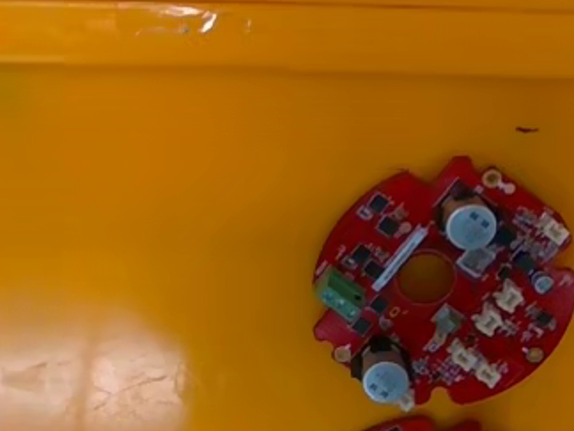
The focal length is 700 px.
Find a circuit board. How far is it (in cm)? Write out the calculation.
Pixel: (502, 302)
Edge pixels: (356, 374), (534, 196)
Size in the image = sqrt((534 - 356)^2 + (374 - 196)^2) = 252 px
True size: about 8.8 cm
Depth = focal length * true size / size in the image = 700 * 8.8 / 252 = 24.4 cm
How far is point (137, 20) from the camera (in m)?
0.16
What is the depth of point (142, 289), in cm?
25.5
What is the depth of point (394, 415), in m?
0.28
